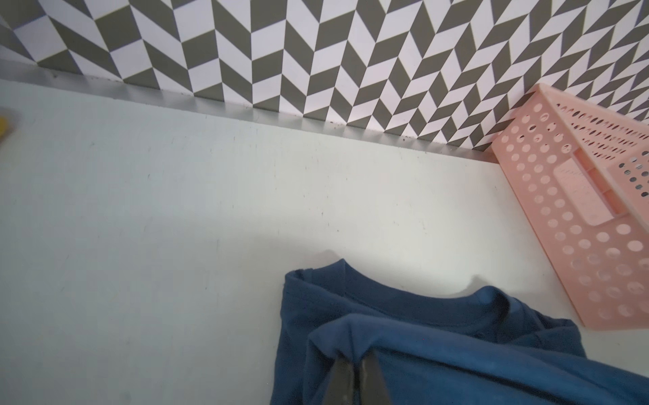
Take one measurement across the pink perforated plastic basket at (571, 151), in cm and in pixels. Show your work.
True size ≈ 23.6 cm
Edge pixels: (570, 95), (570, 299)
Size in the image = 299 - 95 = 204 px
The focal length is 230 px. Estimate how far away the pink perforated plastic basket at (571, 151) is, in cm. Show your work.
Distance from the camera = focal length × true size / size in the image = 230 × 23.6 / 204 = 26.6 cm
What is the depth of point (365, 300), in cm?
16.4
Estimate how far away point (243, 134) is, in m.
0.215
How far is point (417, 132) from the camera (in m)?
0.308
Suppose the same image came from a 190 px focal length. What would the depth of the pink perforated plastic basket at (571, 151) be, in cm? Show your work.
Distance from the camera = focal length × true size / size in the image = 190 × 23.6 / 204 = 22.0 cm
